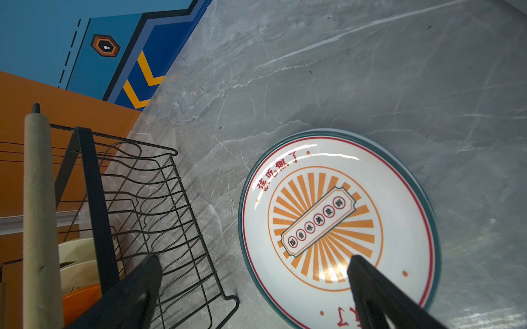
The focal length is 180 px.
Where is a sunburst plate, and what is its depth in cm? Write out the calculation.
Pixel: (328, 222)
Edges: (243, 253), (429, 202)
Span in pixels = √((429 - 243)² + (253 - 202)²) = 193 px
Physical span ≈ 18.0 cm
Depth = focal length · physical span / span in pixels = 180 · 18.0 / 193 = 16.8 cm
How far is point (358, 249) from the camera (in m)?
0.165
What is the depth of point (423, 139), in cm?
16.8
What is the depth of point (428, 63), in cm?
17.1
